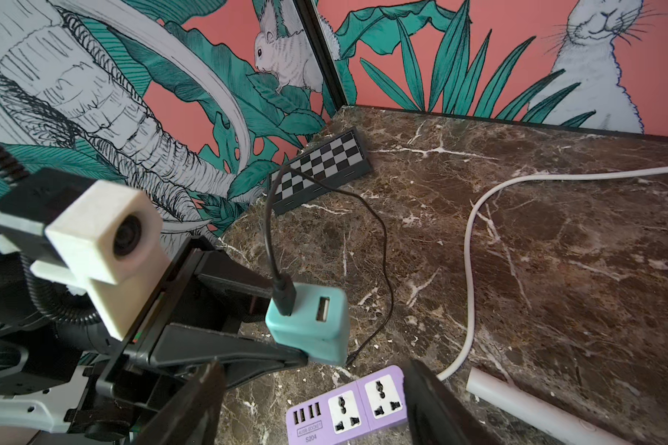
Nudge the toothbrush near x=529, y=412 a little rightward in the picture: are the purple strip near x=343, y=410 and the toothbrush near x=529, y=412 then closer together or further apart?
Further apart
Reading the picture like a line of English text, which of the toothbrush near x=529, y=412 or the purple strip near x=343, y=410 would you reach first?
The purple strip
